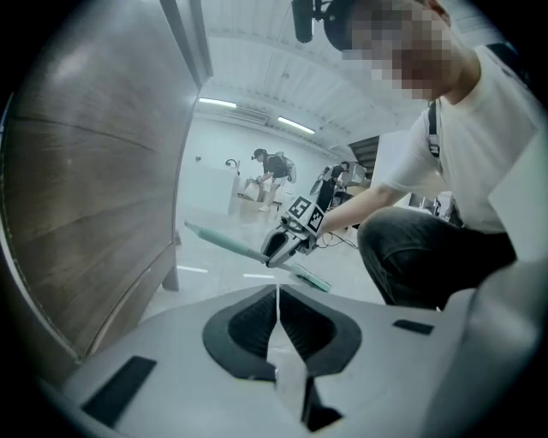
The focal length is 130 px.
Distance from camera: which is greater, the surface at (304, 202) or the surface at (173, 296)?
It would be the surface at (173, 296).
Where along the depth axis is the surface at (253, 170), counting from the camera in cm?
The depth is 441.5 cm.
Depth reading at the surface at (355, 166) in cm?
About 338.2 cm from the camera.
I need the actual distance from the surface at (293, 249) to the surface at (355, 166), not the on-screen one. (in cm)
About 424.1 cm apart.
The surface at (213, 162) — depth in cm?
Maybe 404.8 cm.
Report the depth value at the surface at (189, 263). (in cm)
About 54.7 cm from the camera.
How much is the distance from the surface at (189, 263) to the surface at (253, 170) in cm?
436.9 cm or so.
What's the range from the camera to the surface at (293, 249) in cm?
Estimated at 28.3 cm.
